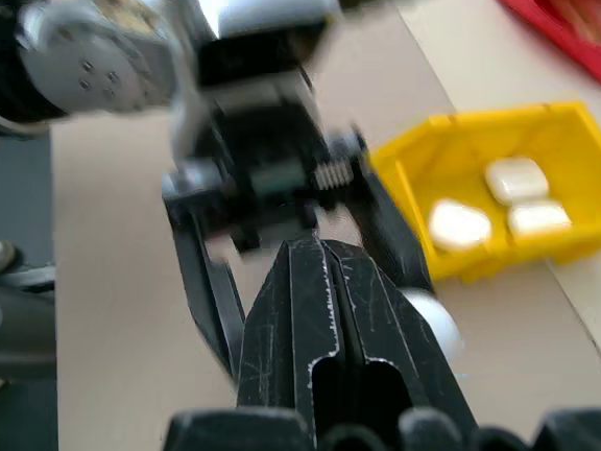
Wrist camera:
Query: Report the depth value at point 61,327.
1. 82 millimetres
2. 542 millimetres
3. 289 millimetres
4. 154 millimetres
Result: 3
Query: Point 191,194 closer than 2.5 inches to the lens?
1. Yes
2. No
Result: 2
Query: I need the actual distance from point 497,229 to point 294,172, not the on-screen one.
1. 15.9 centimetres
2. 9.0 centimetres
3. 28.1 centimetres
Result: 3
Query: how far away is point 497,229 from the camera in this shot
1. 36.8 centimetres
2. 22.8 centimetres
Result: 1
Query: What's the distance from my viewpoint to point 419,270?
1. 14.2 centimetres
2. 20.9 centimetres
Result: 1
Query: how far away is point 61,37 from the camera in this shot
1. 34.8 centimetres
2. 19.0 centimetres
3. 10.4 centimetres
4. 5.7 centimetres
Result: 2
